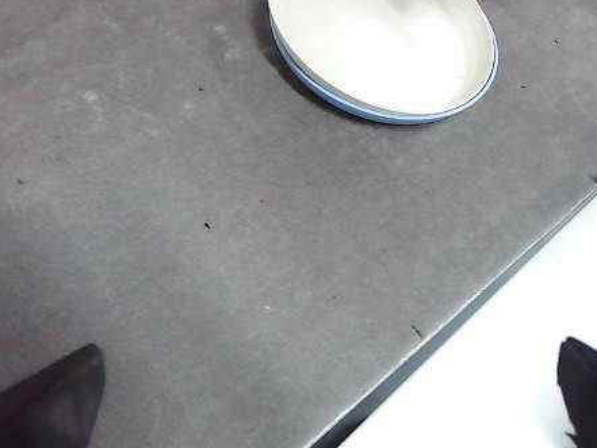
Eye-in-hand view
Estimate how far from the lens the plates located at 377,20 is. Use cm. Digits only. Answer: 53.3
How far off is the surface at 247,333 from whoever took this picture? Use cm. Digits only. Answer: 38.8
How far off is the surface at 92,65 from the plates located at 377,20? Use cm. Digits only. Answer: 23.9
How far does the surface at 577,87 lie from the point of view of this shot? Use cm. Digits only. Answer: 55.0
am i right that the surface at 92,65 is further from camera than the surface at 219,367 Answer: yes
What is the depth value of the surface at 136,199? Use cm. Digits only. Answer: 42.2
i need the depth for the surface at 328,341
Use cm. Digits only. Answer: 39.4
